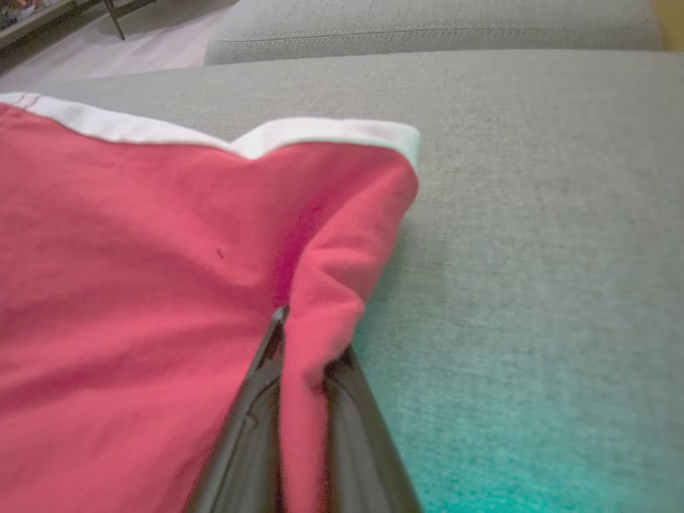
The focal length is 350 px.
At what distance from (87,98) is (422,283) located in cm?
31.8

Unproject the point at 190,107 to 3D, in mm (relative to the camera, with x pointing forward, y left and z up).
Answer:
(242, 108, 107)

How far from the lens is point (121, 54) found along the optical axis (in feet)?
4.662

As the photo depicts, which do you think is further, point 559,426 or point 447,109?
point 447,109

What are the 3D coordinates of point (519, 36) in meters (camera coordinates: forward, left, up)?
(0.372, -0.178, 0.222)

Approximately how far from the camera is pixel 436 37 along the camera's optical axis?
0.380 m

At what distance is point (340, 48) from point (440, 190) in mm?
329

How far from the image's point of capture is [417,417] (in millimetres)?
98

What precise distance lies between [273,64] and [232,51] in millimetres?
211

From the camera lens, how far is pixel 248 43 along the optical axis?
437mm

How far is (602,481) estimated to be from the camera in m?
0.087

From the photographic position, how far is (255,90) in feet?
0.817

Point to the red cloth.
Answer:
[92, 271]

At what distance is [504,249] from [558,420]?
0.188 feet

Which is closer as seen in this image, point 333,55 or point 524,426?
point 524,426

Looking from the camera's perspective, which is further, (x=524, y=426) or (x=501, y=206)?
(x=501, y=206)

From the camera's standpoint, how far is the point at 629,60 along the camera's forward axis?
228 mm

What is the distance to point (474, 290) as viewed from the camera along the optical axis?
12.2 cm
